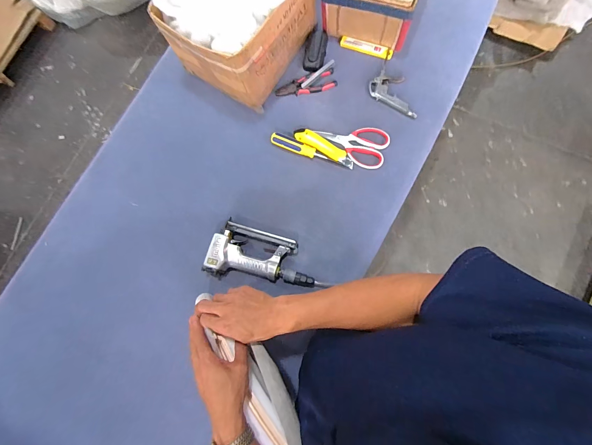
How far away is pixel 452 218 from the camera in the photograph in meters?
1.392

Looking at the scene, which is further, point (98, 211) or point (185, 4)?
point (98, 211)

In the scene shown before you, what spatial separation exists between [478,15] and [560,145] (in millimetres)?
1052

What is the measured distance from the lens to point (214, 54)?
0.588 m

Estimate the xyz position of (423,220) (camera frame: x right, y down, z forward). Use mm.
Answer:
(616, -11, 1416)

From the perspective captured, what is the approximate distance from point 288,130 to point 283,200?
6.94 inches

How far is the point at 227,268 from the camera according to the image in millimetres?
682

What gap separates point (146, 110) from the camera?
0.794 metres

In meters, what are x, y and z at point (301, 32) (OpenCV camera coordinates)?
(0.013, -0.469, 0.727)

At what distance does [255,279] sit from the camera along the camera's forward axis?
26.99 inches

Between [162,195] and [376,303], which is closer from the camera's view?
[376,303]

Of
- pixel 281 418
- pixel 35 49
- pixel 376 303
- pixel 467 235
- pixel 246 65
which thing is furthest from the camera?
pixel 35 49

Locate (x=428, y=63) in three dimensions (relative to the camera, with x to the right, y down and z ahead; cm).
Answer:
(33.5, -40.2, 74.2)

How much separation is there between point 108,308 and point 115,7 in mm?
1781

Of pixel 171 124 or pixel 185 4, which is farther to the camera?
pixel 171 124

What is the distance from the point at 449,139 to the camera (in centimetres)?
144.3

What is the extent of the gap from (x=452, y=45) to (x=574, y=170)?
3.781ft

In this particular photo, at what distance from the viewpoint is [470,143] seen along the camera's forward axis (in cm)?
143.4

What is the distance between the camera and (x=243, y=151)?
0.740 meters

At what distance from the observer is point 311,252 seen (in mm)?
701

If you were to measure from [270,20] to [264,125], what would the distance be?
0.731 feet

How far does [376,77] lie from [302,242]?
1.481 ft

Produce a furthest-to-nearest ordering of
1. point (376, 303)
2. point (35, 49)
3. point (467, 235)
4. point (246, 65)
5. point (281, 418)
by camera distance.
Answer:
point (35, 49), point (467, 235), point (246, 65), point (281, 418), point (376, 303)
